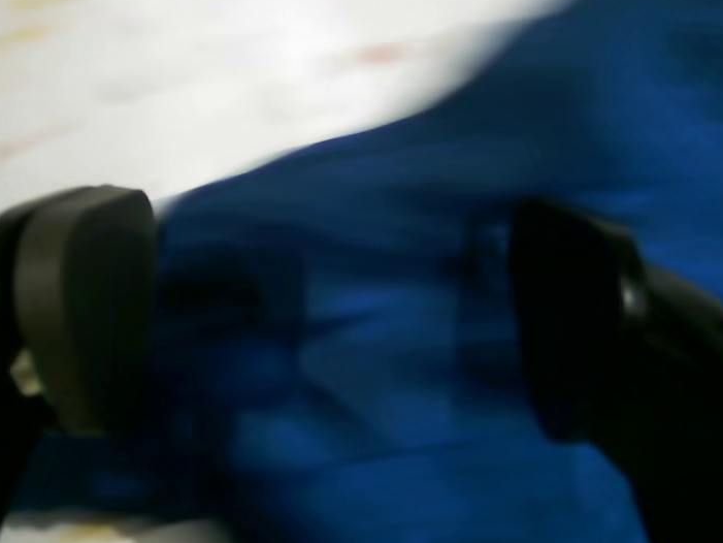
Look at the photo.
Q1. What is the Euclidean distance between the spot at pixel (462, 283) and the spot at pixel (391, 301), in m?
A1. 0.016 metres

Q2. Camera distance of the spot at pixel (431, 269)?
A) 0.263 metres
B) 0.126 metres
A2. B

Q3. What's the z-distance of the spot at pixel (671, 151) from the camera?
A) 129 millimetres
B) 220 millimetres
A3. A

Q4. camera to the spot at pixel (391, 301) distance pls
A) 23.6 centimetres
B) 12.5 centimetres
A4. B

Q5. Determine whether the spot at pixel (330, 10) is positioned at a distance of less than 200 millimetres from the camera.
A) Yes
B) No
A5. A

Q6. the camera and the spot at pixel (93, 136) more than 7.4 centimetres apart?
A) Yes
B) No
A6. A

